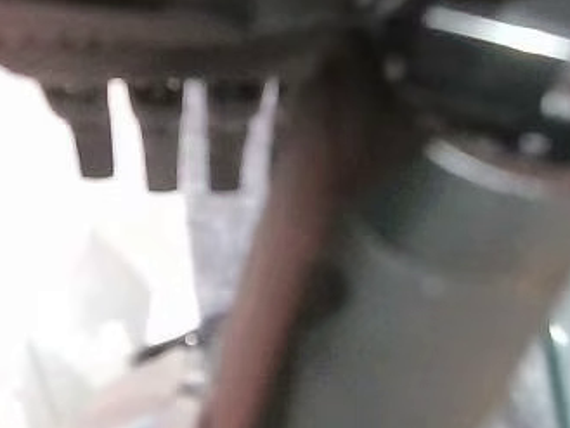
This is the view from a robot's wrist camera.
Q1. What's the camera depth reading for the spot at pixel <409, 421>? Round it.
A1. 3 in.

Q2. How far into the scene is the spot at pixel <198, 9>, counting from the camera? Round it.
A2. 2 in.

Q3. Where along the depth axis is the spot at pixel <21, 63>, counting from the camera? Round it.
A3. 3 in.

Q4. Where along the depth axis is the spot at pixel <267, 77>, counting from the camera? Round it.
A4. 3 in.

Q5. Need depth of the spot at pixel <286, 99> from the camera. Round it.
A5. 3 in.

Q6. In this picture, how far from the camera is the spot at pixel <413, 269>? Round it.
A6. 2 in.

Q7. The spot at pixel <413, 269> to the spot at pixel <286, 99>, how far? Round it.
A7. 1 in.

